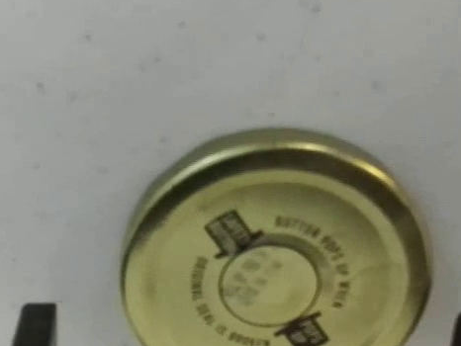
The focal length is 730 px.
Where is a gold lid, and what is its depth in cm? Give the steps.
Location: (277, 258)
Edges: (123, 265), (428, 265)
Size in the image = 428 - 123 = 305 px
True size ~ 6.4 cm
Depth = focal length * true size / size in the image = 730 * 6.4 / 305 = 15.3 cm
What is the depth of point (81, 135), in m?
0.155
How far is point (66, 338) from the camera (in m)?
0.183
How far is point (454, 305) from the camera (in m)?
0.166
